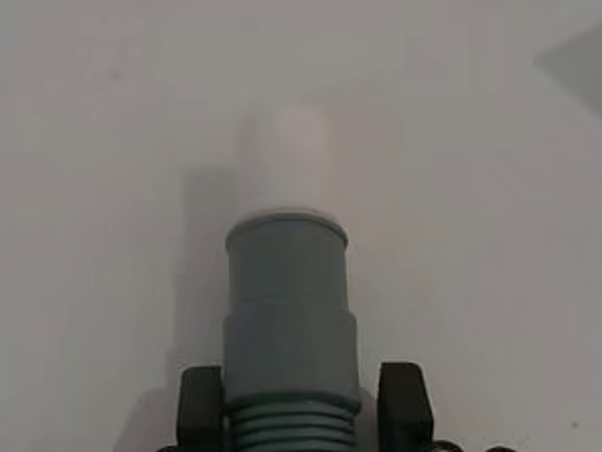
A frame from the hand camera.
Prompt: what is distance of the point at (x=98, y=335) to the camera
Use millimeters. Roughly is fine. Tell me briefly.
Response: Roughly 186 mm.

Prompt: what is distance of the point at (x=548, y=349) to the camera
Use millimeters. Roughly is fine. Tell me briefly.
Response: Somewhere near 182 mm.

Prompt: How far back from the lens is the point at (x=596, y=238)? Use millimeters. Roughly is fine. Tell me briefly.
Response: The point at (x=596, y=238) sits about 196 mm away.

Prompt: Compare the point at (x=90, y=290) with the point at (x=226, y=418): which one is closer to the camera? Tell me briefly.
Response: The point at (x=226, y=418), I think.

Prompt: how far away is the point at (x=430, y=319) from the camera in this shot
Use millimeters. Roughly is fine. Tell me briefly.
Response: 186 mm.

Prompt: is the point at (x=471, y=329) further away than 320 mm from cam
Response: no

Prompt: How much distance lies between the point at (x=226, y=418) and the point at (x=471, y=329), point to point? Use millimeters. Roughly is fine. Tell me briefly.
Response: Around 61 mm, point to point.

